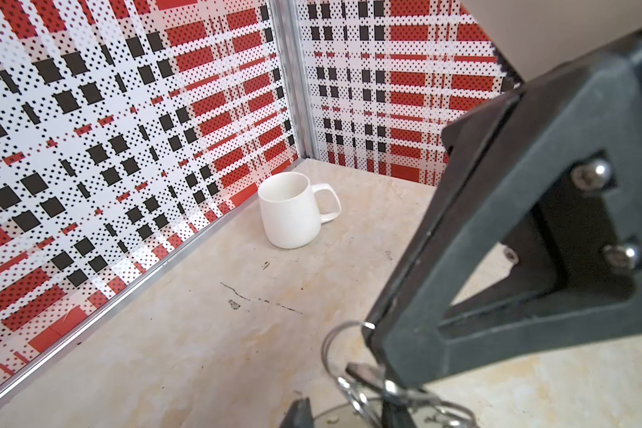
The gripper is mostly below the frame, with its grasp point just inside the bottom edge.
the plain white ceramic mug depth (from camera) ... 46 cm
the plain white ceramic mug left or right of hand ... Left
